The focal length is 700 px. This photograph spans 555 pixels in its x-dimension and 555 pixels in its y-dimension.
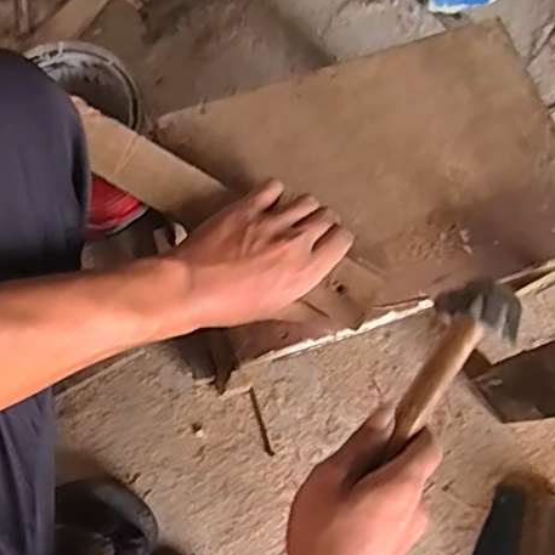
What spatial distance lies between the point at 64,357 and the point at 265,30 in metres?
0.61

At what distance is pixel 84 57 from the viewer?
68.3cm

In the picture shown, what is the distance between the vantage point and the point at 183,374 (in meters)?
0.74

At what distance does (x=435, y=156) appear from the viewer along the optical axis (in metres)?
0.61

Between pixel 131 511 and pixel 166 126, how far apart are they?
1.242ft

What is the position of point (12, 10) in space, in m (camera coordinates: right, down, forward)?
(-0.335, -0.338, 0.853)

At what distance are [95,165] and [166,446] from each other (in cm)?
33.5

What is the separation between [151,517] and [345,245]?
0.37m

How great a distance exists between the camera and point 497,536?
73.9cm

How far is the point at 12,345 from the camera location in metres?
0.35

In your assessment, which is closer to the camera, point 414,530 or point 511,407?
point 414,530

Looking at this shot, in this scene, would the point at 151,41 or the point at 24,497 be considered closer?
the point at 24,497

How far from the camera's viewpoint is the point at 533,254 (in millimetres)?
591

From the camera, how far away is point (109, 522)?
0.66m

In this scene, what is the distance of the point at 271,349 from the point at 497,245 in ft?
0.66

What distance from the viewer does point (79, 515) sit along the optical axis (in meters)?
0.65

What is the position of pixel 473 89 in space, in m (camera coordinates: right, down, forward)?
(0.163, -0.160, 0.629)

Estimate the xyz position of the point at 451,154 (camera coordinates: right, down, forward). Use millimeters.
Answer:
(142, -102, 610)

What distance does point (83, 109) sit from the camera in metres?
0.51

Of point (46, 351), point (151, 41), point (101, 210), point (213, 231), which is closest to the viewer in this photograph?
point (46, 351)

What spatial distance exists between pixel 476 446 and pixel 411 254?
0.28 m

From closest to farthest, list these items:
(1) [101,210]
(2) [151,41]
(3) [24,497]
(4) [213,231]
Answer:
(3) [24,497] < (4) [213,231] < (1) [101,210] < (2) [151,41]

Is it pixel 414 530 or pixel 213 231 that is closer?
pixel 414 530
